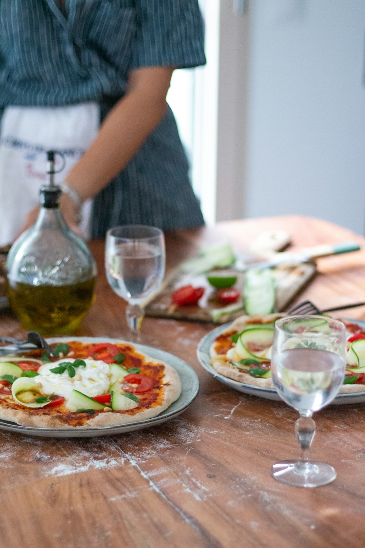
Before the grasp: does the olive oil bottle seen at (x=50, y=269) fit within a 0.063 metres grip aperture? no
Compute the real length of the olive oil bottle seen at (x=50, y=269). In m, please. about 0.23 metres
The sliced cucumber ribbon seen at (x=27, y=392) width, in m? about 0.03 metres
Tell me if the wine glass seen at (x=307, y=386) would slide into a 0.04 metres opening without touching the sides. no
How long is the silver bracelet seen at (x=73, y=198), as best you can tell, in m? about 0.07 metres
To pick up the zucchini slice seen at (x=258, y=291), how wide is it across, in m? about 0.04 metres
What depth does the camera see the olive oil bottle seen at (x=50, y=269) at, in m? about 1.25 metres
I'm curious how long the wine glass seen at (x=307, y=386) is. In m, please. about 0.16 metres
